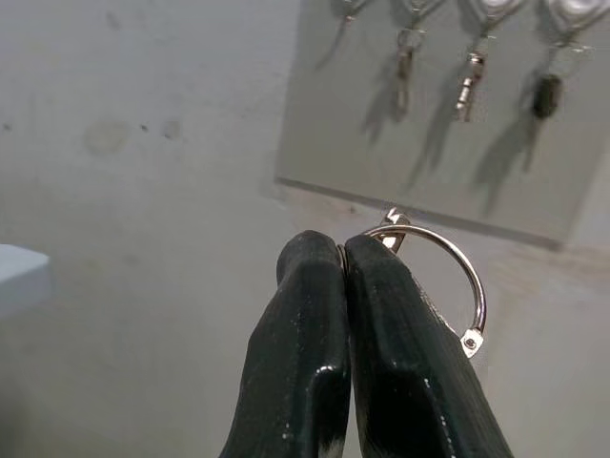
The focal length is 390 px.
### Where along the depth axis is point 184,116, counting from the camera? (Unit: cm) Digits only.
45.4

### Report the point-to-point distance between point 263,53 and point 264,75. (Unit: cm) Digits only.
2.1

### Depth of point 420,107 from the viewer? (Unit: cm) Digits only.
36.3

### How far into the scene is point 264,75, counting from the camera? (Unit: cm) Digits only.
40.8

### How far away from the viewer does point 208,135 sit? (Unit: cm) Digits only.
45.0

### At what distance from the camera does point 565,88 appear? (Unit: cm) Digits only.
32.2

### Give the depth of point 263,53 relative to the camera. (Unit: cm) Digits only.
40.2

